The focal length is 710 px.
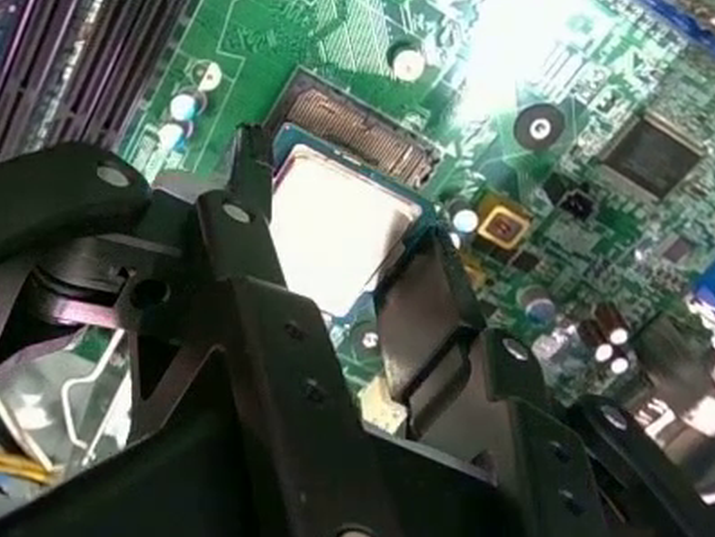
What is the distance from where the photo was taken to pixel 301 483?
2.65 inches

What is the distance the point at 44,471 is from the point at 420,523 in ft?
0.560

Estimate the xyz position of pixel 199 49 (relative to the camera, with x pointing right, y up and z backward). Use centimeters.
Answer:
(-3.7, 5.1, -16.2)

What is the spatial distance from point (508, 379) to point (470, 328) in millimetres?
15

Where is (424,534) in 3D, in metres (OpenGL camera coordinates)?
(0.007, -0.029, -0.080)

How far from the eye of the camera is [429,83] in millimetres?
171

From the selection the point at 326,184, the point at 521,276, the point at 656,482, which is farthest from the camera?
the point at 521,276

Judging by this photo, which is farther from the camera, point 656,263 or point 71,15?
point 656,263

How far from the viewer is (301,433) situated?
0.240ft

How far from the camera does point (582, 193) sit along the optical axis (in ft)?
0.590

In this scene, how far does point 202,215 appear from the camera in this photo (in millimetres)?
107

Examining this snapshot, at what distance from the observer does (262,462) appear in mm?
70

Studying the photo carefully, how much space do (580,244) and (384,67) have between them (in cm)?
7.4

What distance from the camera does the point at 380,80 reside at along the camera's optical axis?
17.0cm

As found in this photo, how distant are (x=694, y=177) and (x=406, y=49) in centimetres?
8.3

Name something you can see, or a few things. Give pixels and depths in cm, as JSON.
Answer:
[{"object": "green motherboard", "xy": [573, 71], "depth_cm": 17.3}]

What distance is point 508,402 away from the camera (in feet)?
0.344

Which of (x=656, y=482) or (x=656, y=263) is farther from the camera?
(x=656, y=263)
